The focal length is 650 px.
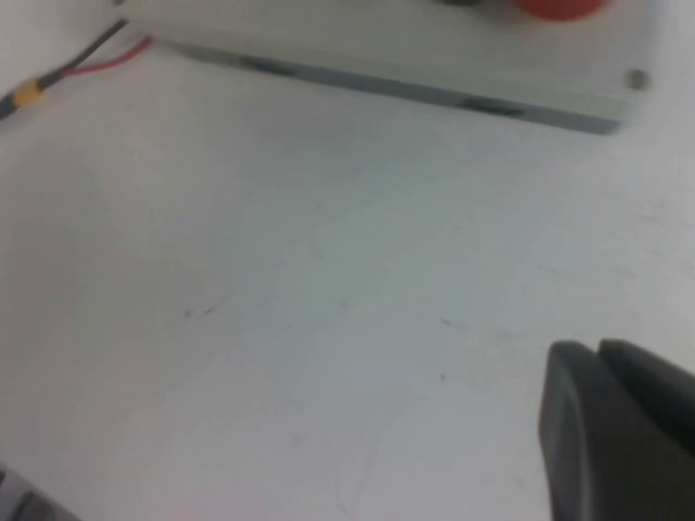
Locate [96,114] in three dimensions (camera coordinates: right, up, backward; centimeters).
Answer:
(-12.2, 7.7, -33.2)

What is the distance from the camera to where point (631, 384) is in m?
0.087

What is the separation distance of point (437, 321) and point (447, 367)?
21 millimetres

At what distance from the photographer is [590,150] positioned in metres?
0.277

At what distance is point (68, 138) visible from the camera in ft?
1.100

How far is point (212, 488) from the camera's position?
0.319 meters

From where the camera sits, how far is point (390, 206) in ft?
0.973

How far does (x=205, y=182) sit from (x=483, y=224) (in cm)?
13.3

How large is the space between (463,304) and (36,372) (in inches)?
8.66

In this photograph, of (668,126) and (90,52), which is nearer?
(668,126)

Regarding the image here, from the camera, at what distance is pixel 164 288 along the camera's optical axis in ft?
1.062

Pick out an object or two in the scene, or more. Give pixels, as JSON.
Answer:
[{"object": "grey box", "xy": [434, 65]}]

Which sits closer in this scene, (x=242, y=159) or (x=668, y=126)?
(x=668, y=126)

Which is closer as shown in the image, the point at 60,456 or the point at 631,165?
the point at 631,165

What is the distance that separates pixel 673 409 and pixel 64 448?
323mm

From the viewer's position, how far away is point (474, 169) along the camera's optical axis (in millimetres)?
288

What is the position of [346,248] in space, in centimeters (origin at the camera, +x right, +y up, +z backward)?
(0.4, 0.9, -30.2)

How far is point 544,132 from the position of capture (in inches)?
11.05
